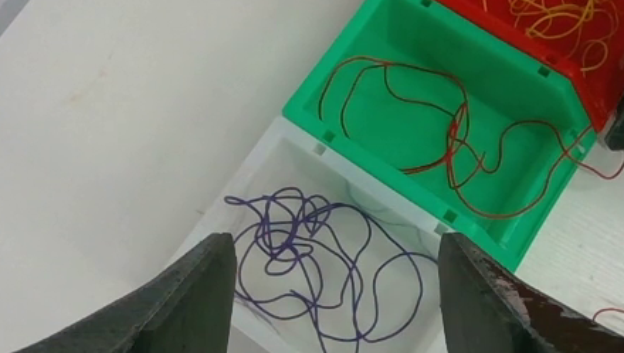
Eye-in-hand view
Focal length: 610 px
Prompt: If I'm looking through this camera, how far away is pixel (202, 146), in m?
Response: 0.470 m

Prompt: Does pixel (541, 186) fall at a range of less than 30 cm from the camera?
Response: nope

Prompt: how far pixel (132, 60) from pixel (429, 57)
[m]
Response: 0.233 m

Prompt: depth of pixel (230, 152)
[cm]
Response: 46.8 cm

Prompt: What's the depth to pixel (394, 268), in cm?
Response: 43.3 cm

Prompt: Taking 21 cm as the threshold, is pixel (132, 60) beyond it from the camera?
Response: yep

